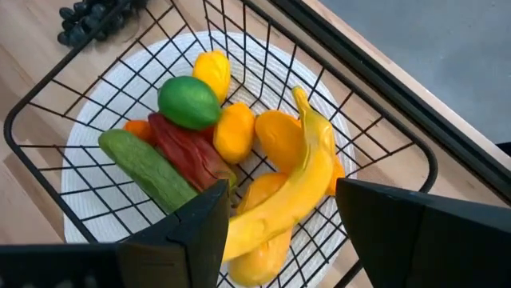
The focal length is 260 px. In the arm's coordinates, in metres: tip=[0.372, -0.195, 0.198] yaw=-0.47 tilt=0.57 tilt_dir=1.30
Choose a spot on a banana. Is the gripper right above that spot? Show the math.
Banana: pixel (299, 188)
Where the gripper would land: (287, 193)
Gap right in the image ≈ 0.010 m
Gap up in the image ≈ 0.004 m
Image right, in the arm's axes = (cos(yaw), sin(yaw)) = (cos(-0.47), sin(-0.47)) = (0.892, -0.453)
Image up, in the arm's axes = (-sin(yaw), cos(yaw)) = (0.453, 0.892)
Move = gap right × image right + gap up × image up = 0.010 × (0.892, -0.453) + 0.004 × (0.453, 0.892) = (0.011, -0.001) m
New position = tip + move = (0.372, -0.195) + (0.011, -0.001) = (0.383, -0.196) m
Length of the move = √(0.011² + (-0.001)²) = 0.011 m
Lined up (within 0.02 m)? 0.011 < 0.02, so yes
